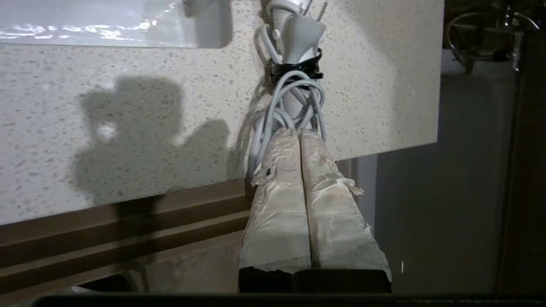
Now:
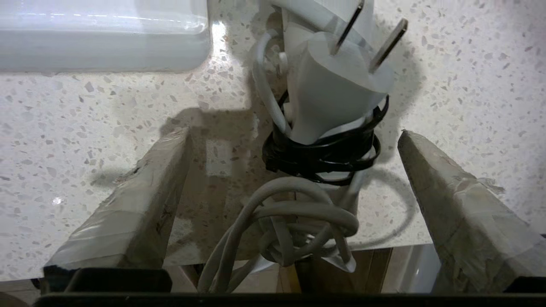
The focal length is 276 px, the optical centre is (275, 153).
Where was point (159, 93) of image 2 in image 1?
[208, 59]
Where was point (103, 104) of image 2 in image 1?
[177, 64]
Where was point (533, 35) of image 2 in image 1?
[369, 35]
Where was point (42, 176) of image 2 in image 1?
[134, 112]
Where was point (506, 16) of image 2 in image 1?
[356, 26]
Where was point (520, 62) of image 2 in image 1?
[368, 47]
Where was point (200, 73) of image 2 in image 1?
[228, 49]
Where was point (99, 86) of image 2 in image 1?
[176, 54]
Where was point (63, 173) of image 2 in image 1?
[147, 110]
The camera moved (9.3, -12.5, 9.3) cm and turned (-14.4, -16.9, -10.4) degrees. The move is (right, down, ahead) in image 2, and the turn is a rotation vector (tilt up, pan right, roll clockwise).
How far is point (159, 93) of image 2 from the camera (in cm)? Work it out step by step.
Match in image 1: (208, 59)
Lens distortion: small
Without the rotation = (208, 59) rotated by (14.4, 16.9, 10.4) degrees = (314, -29)
Parallax in x = 314 - 159 = 155 px
Pixels from centre = 314 - 275 = 39 px
Depth = (focal length * move right - pixels from centre * move ahead) / parallax = (276 * 9.3 - 39 * 9.3) / 155 = (2566.8 - 362.7) / 155 = 2204.1 / 155 = 14.2 cm
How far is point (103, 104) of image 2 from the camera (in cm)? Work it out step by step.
Match in image 1: (177, 64)
Lens distortion: small
Without the rotation = (177, 64) rotated by (14.4, 16.9, 10.4) degrees = (281, -25)
Parallax in x = 281 - 103 = 178 px
Pixels from centre = 281 - 275 = 6 px
Depth = (focal length * move right - pixels from centre * move ahead) / parallax = (276 * 9.3 - 6 * 9.3) / 178 = (2566.8 - 55.8) / 178 = 2511 / 178 = 14.1 cm
